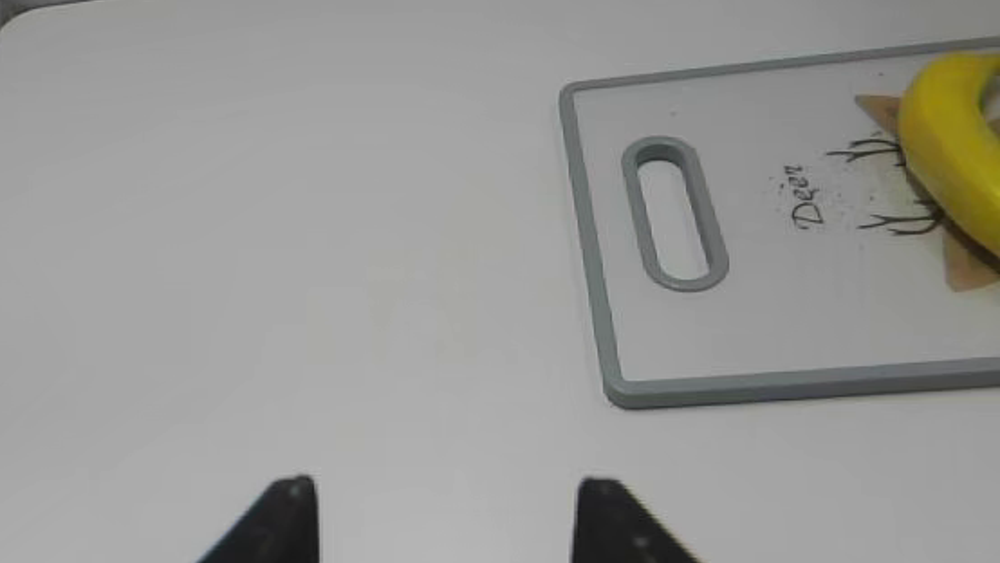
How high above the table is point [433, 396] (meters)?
0.000 m.
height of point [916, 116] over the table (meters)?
0.031 m.
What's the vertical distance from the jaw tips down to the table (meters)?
0.228 m.
